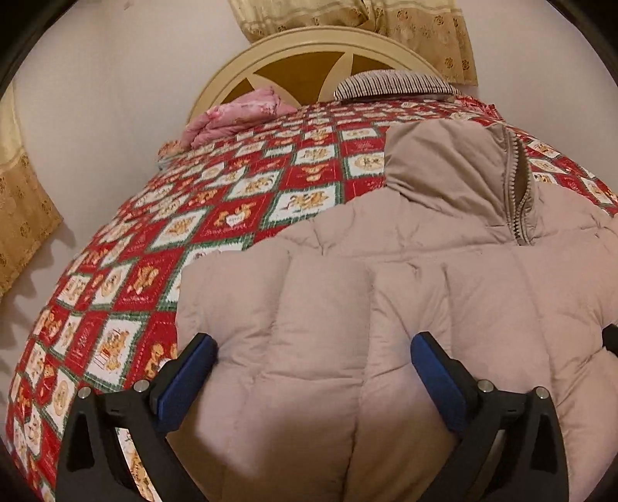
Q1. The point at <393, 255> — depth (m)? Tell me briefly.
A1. Approximately 0.154m.

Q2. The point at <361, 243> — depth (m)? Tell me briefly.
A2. Approximately 0.167m.

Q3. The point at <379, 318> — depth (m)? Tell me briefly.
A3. Approximately 0.115m.

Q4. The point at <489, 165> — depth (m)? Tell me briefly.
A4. Approximately 0.141m.

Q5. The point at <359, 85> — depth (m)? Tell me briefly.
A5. Approximately 0.852m.

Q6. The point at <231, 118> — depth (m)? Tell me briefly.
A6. Approximately 0.895m.

